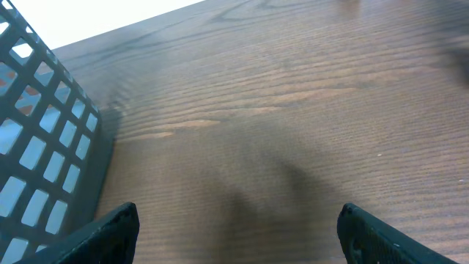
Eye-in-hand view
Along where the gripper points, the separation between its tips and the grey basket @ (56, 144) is 4.3 inches.
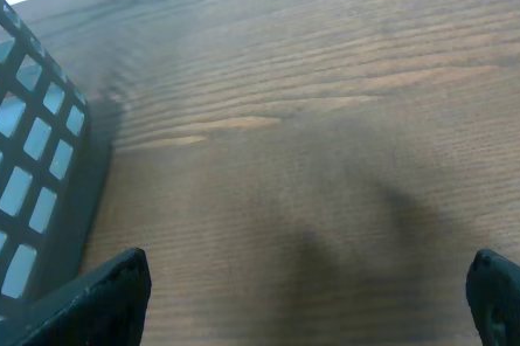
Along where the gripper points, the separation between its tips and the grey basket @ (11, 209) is 3.5 inches.
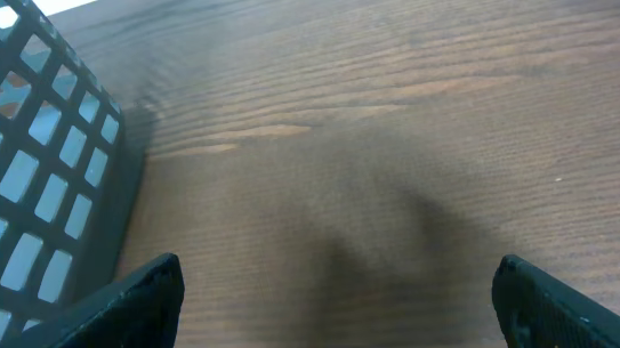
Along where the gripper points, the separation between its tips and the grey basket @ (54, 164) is 4.3 inches.
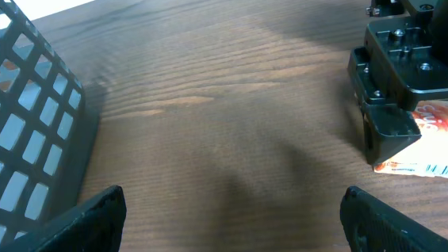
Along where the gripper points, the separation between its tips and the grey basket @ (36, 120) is 4.4 inches.
